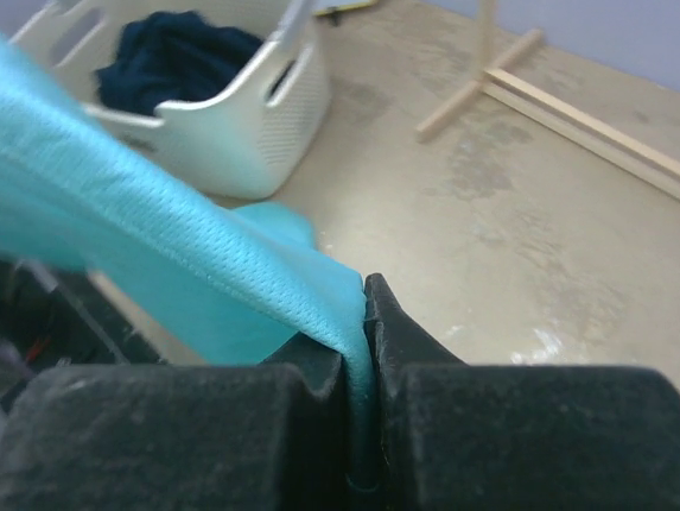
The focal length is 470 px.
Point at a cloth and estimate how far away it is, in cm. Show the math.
Position in the image: (172, 56)
Opposite edges: (99, 80), (252, 35)
Size in the image = sqrt((252 - 99)^2 + (80 - 35)^2) = 159 px
True size ≈ 19.3 cm
Distance = focal length * true size / size in the image = 470 * 19.3 / 159 = 57.1 cm
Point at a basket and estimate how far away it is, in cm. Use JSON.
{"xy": [235, 143], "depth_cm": 54.1}
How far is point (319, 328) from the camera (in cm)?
9.3
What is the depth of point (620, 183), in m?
0.581
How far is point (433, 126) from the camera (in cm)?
65.8
